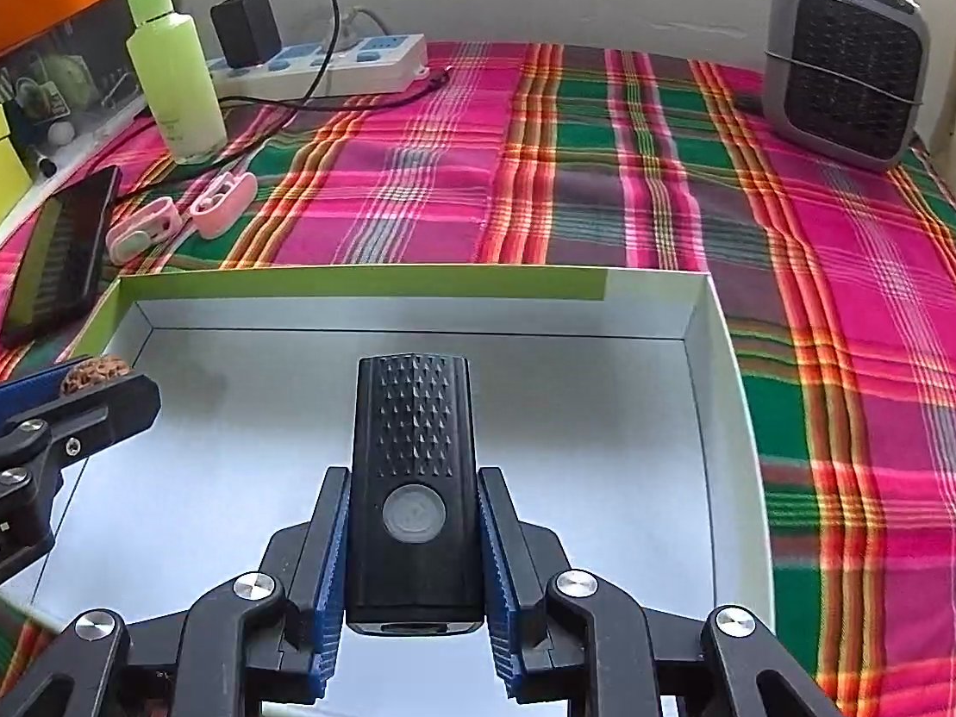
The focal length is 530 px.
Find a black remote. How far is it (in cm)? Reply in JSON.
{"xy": [413, 580], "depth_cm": 9.5}
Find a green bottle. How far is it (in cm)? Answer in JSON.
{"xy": [164, 47], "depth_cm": 28.3}
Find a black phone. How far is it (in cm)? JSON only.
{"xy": [64, 257], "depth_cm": 28.2}
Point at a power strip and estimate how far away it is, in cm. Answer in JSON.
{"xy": [390, 63], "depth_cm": 35.0}
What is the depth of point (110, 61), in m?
0.465
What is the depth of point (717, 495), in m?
0.137
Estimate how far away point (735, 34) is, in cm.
38.6
